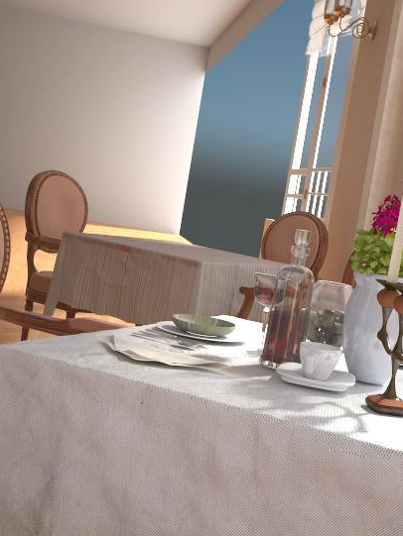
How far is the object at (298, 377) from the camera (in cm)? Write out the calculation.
Opposite edges: (275, 370), (354, 383)
Physical span: about 12.0 cm
Span in pixels = sqrt((354 - 275)^2 + (383 - 370)^2) = 80 px
Focal length: about 880 px
Depth = focal length * physical span / span in pixels = 880 * 12.0 / 80 = 132.0 cm
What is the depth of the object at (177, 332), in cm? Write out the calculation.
Opposite edges: (156, 326), (246, 338)
Physical span: about 16.5 cm
Span in pixels = sqrt((246 - 156)^2 + (338 - 326)^2) = 91 px
Depth = focal length * physical span / span in pixels = 880 * 16.5 / 91 = 159.6 cm
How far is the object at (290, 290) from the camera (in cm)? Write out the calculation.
Opposite edges: (302, 229), (274, 369)
Physical span: about 22.8 cm
Span in pixels = sqrt((302 - 274)^2 + (369 - 229)^2) = 143 px
Depth = focal length * physical span / span in pixels = 880 * 22.8 / 143 = 140.3 cm
